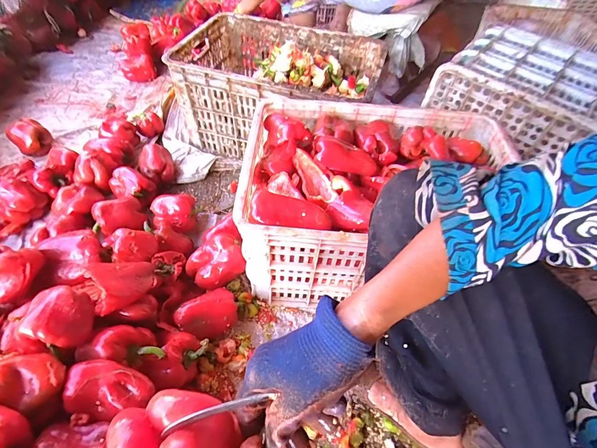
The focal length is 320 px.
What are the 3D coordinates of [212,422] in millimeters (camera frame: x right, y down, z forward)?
(-67, 156, 249)

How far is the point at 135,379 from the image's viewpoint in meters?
0.46

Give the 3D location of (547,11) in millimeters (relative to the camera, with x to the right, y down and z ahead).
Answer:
(891, -759, 1137)

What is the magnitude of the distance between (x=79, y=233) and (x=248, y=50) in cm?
78.1

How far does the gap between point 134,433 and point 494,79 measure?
0.82m

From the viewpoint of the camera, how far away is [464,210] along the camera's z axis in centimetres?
26.7

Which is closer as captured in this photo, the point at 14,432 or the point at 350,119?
the point at 14,432

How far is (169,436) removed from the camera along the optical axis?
23.6 cm

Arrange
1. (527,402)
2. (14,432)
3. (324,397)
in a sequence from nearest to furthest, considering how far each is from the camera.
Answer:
(324,397), (527,402), (14,432)

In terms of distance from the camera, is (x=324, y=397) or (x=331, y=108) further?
(x=331, y=108)

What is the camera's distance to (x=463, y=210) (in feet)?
0.88

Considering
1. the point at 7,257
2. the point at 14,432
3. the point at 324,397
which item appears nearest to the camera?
the point at 324,397

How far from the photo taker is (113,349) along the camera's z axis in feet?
1.58

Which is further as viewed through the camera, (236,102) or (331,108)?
(236,102)

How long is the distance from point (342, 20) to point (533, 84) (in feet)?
3.67

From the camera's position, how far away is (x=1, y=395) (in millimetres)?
397

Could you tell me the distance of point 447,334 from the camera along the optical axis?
330 mm

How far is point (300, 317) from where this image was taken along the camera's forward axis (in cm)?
68.7

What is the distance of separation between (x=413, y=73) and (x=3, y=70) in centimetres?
152.9

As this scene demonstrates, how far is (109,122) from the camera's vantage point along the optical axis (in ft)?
3.06

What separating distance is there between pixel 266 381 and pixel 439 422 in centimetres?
35.9

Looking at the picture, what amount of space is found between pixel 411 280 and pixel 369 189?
0.37 meters

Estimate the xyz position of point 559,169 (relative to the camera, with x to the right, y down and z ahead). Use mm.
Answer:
(209, -43, 255)
